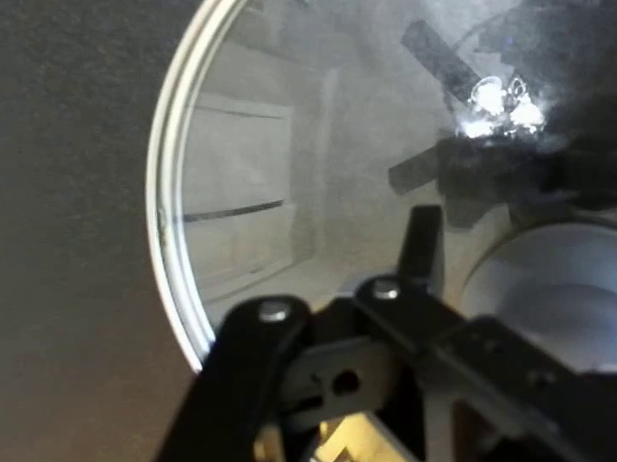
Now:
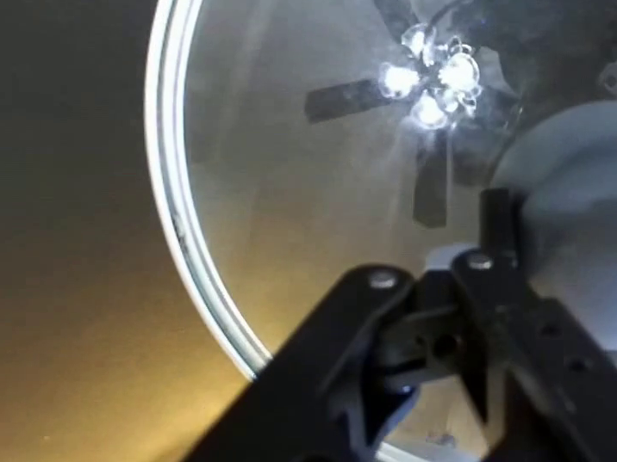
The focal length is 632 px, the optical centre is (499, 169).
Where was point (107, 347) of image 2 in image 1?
out of view
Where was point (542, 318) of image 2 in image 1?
on the gripper
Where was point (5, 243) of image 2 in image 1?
out of view
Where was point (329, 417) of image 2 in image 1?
on the gripper
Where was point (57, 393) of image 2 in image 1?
out of view
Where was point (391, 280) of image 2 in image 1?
on the gripper
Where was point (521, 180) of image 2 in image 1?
moved
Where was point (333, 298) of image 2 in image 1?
on the gripper
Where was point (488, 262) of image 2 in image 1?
on the gripper
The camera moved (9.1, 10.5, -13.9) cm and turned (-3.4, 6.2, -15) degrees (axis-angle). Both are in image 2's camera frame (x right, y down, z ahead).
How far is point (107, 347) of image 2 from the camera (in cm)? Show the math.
Same point in image 1: out of view, so can't triangulate
Depth ≈ 46.8 cm
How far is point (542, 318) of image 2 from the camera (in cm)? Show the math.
Same point in image 1: it moves with the camera, so can't triangulate
Depth ≈ 9.9 cm
